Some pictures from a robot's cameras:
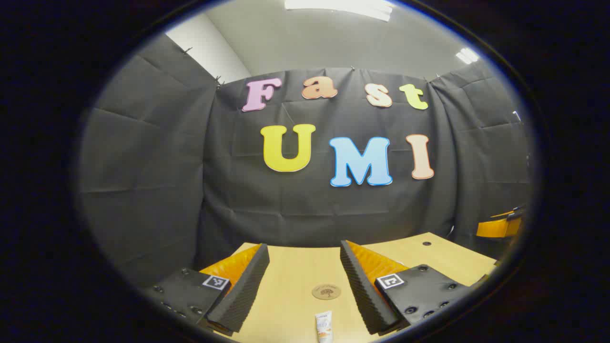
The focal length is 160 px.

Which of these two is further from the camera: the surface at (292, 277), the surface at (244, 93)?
Of the surface at (292, 277) and the surface at (244, 93), the camera is farther from the surface at (244, 93).
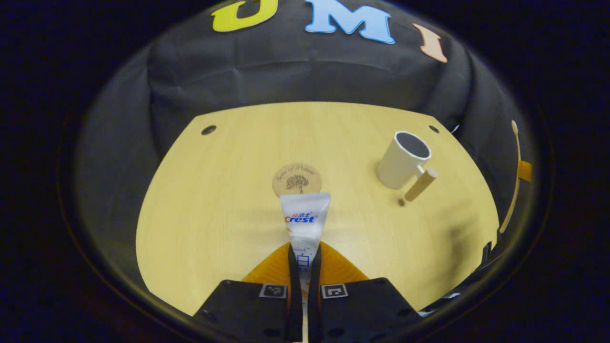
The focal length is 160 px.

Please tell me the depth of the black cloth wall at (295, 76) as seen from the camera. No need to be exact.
The black cloth wall at (295, 76) sits 0.53 m from the camera.
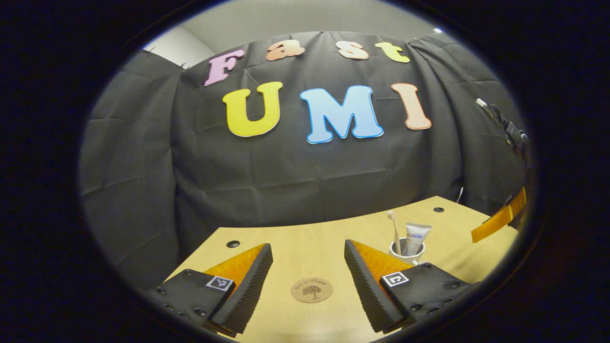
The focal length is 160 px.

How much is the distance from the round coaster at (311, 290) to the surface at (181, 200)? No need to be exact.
Measured point to point, the round coaster at (311, 290) and the surface at (181, 200) are 0.95 m apart.
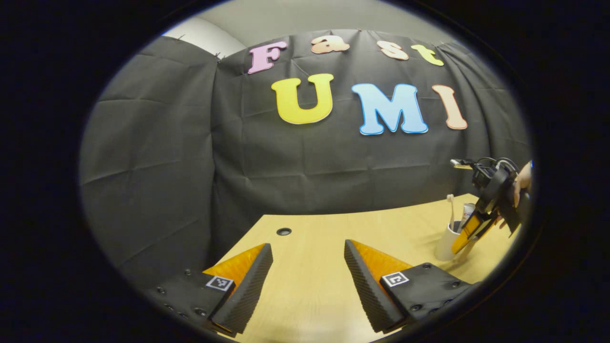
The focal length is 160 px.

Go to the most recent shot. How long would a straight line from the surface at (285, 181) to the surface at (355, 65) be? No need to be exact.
In the real scene, the surface at (285, 181) and the surface at (355, 65) are separated by 0.90 m, point to point.
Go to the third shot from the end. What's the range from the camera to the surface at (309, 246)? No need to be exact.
From the lens, the surface at (309, 246) is about 0.10 m away.
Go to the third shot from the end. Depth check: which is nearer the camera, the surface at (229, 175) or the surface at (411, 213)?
Measured from the camera, the closer of the surface at (229, 175) and the surface at (411, 213) is the surface at (411, 213).
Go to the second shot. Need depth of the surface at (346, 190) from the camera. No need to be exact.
The scene depth at the surface at (346, 190) is 0.27 m.
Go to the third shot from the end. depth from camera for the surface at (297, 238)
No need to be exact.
The surface at (297, 238) lies at roughly 0.11 m from the camera.
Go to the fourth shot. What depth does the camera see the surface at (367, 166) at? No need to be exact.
The distance from the camera to the surface at (367, 166) comes out to 0.73 m.
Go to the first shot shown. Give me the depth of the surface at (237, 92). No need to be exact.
In camera coordinates, the surface at (237, 92) has a depth of 1.17 m.
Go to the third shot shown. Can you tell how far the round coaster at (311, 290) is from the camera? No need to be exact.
In camera coordinates, the round coaster at (311, 290) has a depth of 0.29 m.
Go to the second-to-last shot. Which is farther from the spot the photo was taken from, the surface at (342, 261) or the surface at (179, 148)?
For the surface at (342, 261) versus the surface at (179, 148), the deeper object is the surface at (179, 148).
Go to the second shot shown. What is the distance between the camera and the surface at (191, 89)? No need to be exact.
The distance from the camera to the surface at (191, 89) comes out to 0.48 m.
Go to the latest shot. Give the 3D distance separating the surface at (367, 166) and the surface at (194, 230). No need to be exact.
The 3D distance between the surface at (367, 166) and the surface at (194, 230) comes to 1.07 m.
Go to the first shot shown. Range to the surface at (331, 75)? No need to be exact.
The surface at (331, 75) is at a depth of 1.16 m.
